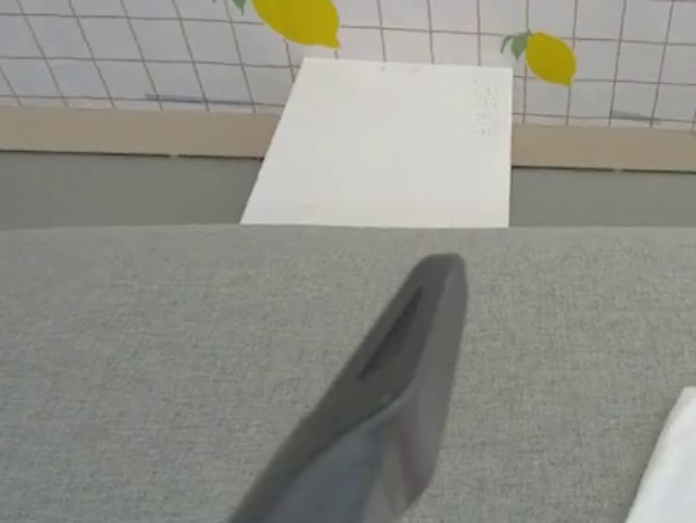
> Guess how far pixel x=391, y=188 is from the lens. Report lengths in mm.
690 mm
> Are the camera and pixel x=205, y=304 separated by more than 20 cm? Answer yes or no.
Yes
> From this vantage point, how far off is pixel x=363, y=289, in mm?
320 mm
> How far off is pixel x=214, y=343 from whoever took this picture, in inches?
12.2 in
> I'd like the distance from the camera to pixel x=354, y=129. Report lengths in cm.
75.7 cm
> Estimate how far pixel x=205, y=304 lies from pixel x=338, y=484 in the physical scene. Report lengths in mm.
257 mm
